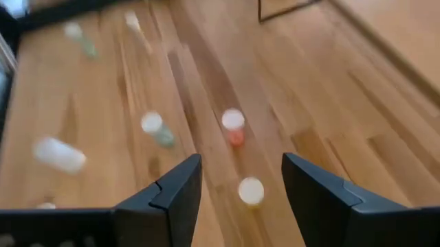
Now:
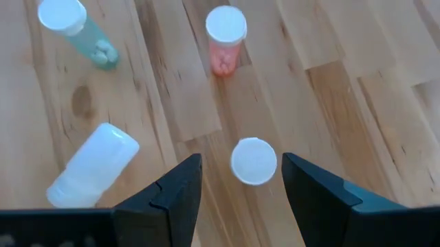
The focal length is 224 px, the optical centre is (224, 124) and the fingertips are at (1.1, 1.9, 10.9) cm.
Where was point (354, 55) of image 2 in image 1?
[321, 123]
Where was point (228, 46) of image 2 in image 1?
[239, 127]
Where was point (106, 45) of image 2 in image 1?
[168, 133]
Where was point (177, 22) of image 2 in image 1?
[208, 117]
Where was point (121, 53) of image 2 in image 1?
[176, 137]
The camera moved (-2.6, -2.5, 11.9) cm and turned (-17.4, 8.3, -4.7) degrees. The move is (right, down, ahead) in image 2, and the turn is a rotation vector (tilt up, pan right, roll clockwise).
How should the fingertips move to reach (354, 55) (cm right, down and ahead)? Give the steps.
In image 1: (321, 123)
Lens distortion: small
Without the rotation = (321, 123) rotated by (17.4, -8.3, 4.7) degrees = (290, 61)
Shift in x = 290 - 354 = -64 px
Pixels from centre = 290 - 224 = 66 px
Depth = (focal length * move right - pixels from centre * move ahead) / shift = (224 * (-2.6) - 66 * 11.9) / (-64) = (-582.4 - 785.4) / (-64) = -1367.8 / (-64) = 21.4 cm
Right of the camera = (x - centre x) * depth / focal length = (354 - 224) * 21.4 / 224 = 12.4 cm
Down from the camera = (y - centre y) * depth / focal length = (55 - 124) * 21.4 / 224 = -6.6 cm
From the fingertips = (right, down, depth) - fingertips = (12.4, -6.6, 21.4) - (1.1, 1.9, 10.9) = (11.3, -8.5, 10.5) cm
Between the fingers? no
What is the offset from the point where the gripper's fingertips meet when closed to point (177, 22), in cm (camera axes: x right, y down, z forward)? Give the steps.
In image 1: (208, 117)
Lens distortion: small
Without the rotation = (208, 117) rotated by (17.4, -8.3, 4.7) degrees = (176, 42)
Shift in y = 42 - 22 = 20 px
Pixels from centre = 42 - 124 = -82 px
Depth = (focal length * move down - pixels from centre * move ahead) / shift = (224 * (-2.5) - (-82) * 11.9) / 20 = (-560 - (-975.8)) / 20 = 415.8 / 20 = 20.8 cm
Right of the camera = (x - centre x) * depth / focal length = (177 - 224) * 20.8 / 224 = -4.4 cm
Down from the camera = (y - centre y) * depth / focal length = (22 - 124) * 20.8 / 224 = -9.5 cm
From the fingertips = (right, down, depth) - fingertips = (-4.4, -9.5, 20.8) - (1.1, 1.9, 10.9) = (-5.5, -11.4, 9.9) cm
Between the fingers? no
